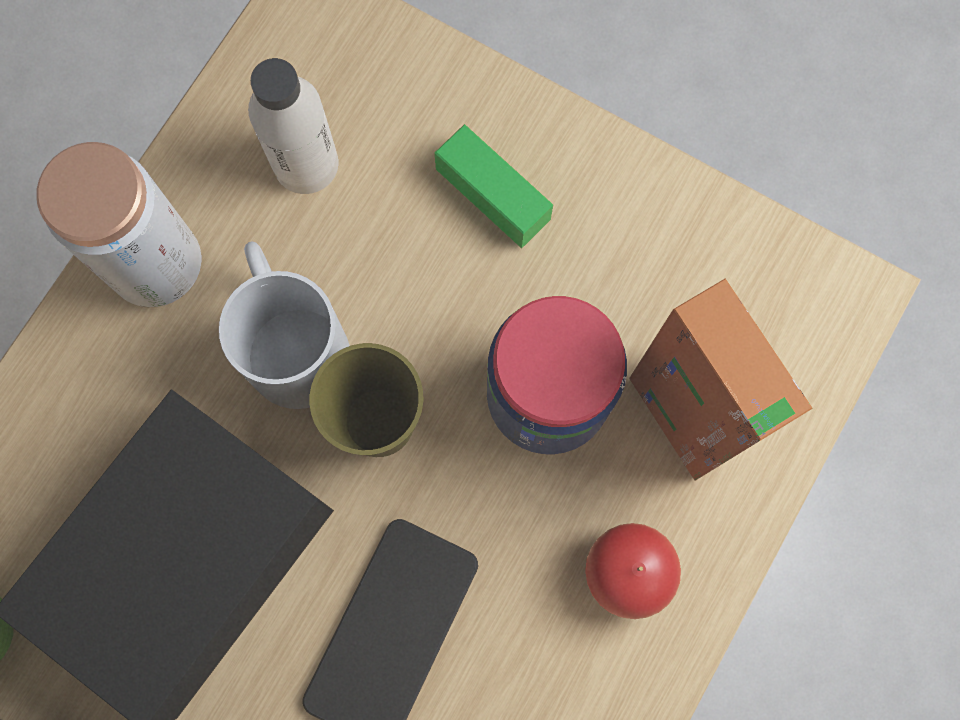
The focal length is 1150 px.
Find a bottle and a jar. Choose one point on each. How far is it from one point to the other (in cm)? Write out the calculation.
Bottle: at (292, 127), depth ≈ 75.8 cm
Jar: at (554, 374), depth ≈ 71.1 cm
Gap in the image plane ≈ 23.4 cm
Depth gap = 75.8 − 71.1 = 4.7 cm
Straight-line distance = √(gap in the image plane² + depth gap²) = √(23.4² + 4.7²) = 23.9 cm
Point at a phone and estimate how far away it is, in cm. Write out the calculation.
Position in the image: (392, 627)
Edges: (346, 611), (436, 656)
Size in the image = √((436 − 346)² + (656 − 611)²) = 101 px
True size ≈ 6.9 cm
Distance from the camera = focal length × true size ÷ size in the image = 1150 × 6.9 ÷ 101 = 78.6 cm
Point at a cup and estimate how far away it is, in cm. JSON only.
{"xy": [366, 400], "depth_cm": 82.3}
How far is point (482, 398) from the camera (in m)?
0.828
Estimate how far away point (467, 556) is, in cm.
79.6
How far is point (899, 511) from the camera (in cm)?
171.8
